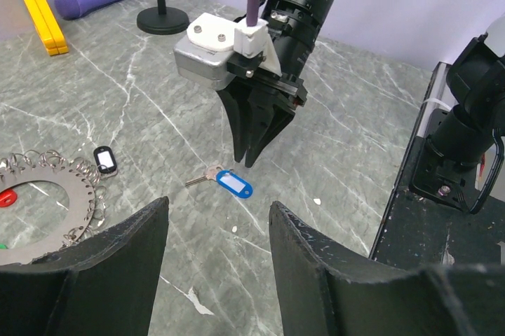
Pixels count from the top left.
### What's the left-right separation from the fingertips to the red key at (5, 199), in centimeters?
Should be 24.4 cm to the left.

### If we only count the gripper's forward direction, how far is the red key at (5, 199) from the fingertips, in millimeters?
Roughly 101 mm ahead of the tips.

